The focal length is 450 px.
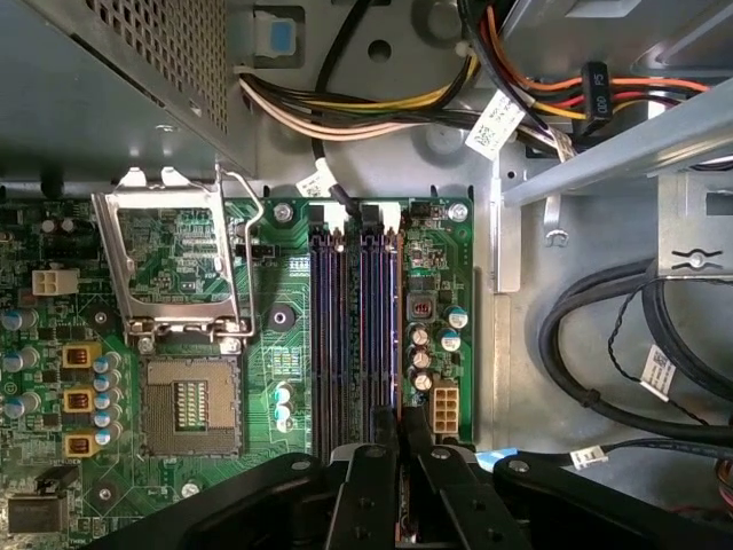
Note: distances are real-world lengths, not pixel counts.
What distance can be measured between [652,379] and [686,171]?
96mm

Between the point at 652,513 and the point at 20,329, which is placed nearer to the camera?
the point at 652,513

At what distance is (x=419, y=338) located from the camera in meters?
0.18

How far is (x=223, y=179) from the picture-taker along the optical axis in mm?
181

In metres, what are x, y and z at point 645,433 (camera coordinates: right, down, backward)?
(0.127, 0.070, -0.205)

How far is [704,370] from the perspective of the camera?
171mm

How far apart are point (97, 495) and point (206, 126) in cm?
16.3

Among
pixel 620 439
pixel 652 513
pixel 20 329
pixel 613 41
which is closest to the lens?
pixel 652 513

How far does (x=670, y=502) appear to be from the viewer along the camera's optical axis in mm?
207

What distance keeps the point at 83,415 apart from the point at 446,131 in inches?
7.75

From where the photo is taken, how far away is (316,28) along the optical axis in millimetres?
194

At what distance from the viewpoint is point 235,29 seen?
16.6 centimetres

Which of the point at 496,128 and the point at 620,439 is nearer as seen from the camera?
the point at 496,128

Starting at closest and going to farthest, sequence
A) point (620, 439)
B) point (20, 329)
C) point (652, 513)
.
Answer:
1. point (652, 513)
2. point (20, 329)
3. point (620, 439)

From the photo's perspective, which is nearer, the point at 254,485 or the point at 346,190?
the point at 254,485

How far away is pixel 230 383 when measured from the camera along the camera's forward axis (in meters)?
0.19

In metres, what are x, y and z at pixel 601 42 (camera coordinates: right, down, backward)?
(0.079, -0.080, -0.150)

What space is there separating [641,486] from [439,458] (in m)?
0.15

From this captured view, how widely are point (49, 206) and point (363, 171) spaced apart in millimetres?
131

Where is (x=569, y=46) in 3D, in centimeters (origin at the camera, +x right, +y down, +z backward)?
(6.9, -8.0, -15.3)

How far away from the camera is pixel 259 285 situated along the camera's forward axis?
188mm

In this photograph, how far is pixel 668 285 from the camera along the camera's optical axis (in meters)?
0.20

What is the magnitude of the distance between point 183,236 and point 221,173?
0.04 m
